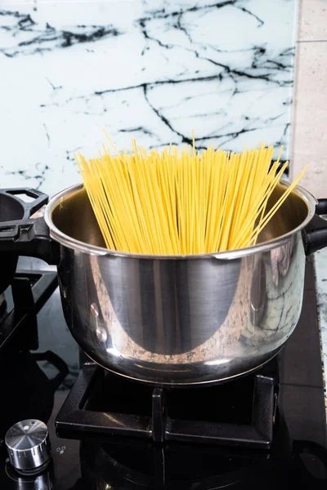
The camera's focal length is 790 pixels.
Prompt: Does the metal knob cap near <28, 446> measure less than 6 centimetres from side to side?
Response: Yes.

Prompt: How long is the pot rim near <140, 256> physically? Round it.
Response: 21 centimetres.

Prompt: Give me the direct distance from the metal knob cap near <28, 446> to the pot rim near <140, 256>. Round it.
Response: 19 centimetres.

